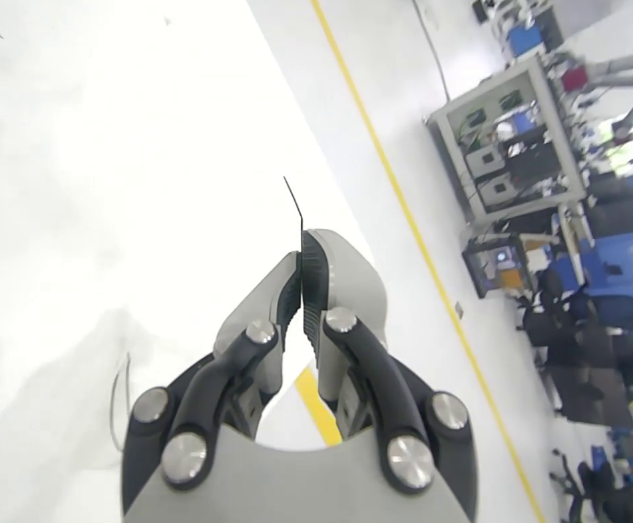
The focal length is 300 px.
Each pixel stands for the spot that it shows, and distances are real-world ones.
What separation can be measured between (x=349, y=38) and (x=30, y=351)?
9.077ft

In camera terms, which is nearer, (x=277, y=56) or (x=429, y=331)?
(x=277, y=56)

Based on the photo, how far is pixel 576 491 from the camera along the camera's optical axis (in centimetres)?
316.7

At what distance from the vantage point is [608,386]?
3.43 metres

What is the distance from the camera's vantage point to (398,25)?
3.12 meters

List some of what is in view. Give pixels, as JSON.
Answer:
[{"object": "thin black strip", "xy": [301, 223]}]

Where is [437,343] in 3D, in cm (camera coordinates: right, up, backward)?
(85.8, -57.9, -220.8)

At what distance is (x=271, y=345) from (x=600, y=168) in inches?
152.61

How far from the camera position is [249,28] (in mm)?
462

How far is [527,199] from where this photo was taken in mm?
2886

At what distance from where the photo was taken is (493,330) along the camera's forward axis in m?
3.10

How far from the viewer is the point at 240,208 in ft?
1.24

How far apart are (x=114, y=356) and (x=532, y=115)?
3.51 m

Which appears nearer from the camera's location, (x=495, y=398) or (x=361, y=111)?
(x=361, y=111)

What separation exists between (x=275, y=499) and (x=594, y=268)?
419.2 cm

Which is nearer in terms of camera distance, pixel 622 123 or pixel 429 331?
pixel 429 331

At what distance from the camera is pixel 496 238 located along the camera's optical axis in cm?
281.2

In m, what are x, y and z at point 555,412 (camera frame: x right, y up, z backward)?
(2.843, -1.796, -3.837)
